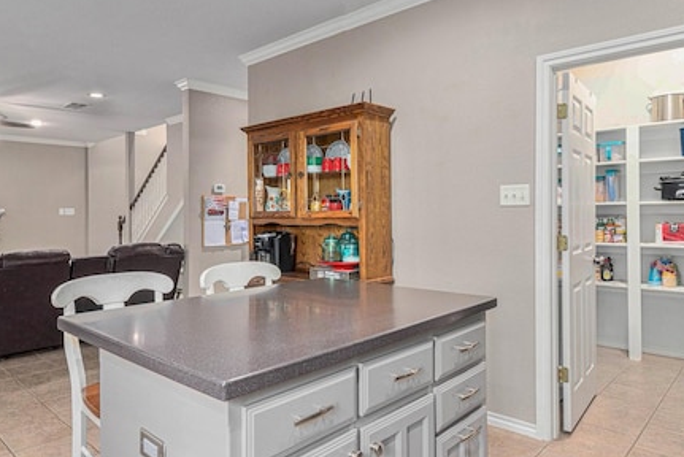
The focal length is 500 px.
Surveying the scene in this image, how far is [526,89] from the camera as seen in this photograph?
9.45ft

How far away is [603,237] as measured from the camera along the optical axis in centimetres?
474

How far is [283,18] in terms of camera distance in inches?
145

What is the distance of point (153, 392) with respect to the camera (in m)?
1.27

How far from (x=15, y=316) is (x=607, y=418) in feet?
14.6

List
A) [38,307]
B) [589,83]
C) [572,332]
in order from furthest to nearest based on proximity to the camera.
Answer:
1. [589,83]
2. [38,307]
3. [572,332]

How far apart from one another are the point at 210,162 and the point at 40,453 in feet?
11.2

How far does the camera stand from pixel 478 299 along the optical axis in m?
1.98

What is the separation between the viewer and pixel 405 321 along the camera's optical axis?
1592 millimetres

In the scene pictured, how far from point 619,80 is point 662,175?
3.04 feet

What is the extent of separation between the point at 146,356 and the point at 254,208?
111 inches

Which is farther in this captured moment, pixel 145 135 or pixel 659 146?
pixel 145 135

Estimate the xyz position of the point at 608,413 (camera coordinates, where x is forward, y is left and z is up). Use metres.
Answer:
(3.31, -1.65, -1.15)

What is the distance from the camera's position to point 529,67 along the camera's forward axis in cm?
287

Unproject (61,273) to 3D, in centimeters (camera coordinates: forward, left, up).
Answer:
(416, 244, -39)

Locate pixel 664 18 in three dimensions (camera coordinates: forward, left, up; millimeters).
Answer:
(2479, -1515, 999)

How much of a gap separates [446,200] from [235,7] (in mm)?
1994

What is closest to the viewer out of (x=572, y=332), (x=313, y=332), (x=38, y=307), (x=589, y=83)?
(x=313, y=332)

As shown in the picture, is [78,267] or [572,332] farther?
[78,267]

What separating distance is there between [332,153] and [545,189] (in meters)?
1.40

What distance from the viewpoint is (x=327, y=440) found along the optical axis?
1.28 metres

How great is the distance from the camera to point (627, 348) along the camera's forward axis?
4.66m
